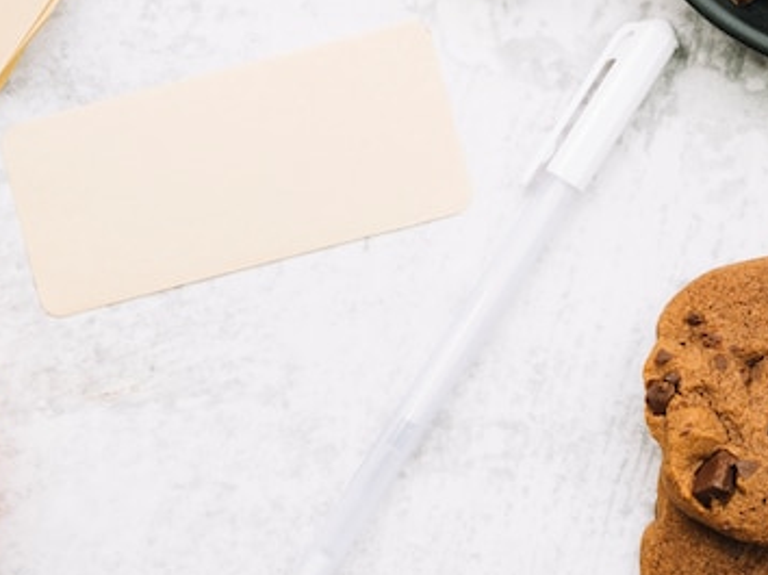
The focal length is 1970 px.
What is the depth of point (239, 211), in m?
0.437
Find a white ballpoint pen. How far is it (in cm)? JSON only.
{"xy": [495, 280], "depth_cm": 42.8}
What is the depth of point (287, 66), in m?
0.437
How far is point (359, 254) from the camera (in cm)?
43.6
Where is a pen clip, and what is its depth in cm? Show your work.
Position in the image: (606, 100)
Endpoints: (528, 183), (660, 20)
Size in pixels = sqrt((660 - 528)**2 + (183 - 20)**2) = 210 px
Real size ~ 4.5 cm
Distance = focal length * real size / size in pixels = 1970 * 4.5 / 210 = 42.2 cm
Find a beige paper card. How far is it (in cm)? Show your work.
Position in the image: (237, 168)
Endpoints: (24, 224), (450, 111)
Size in pixels = sqrt((450 - 24)**2 + (224 - 111)**2) = 441 px
Real size ~ 9.8 cm
Distance = focal length * real size / size in pixels = 1970 * 9.8 / 441 = 43.8 cm
